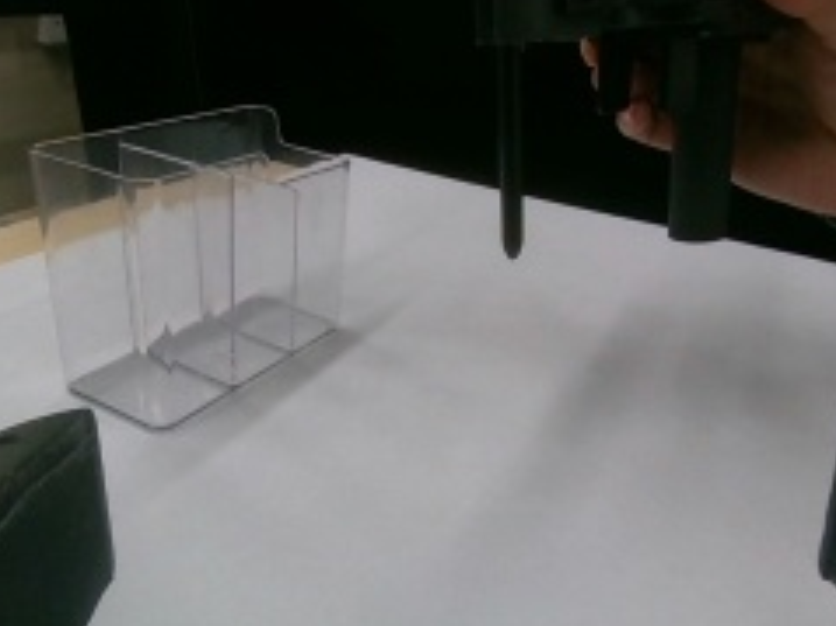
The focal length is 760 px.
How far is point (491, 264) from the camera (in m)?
0.485
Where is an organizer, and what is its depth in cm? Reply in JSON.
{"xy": [190, 208], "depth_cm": 26.8}
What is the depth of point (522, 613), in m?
0.234
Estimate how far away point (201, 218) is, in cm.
27.5
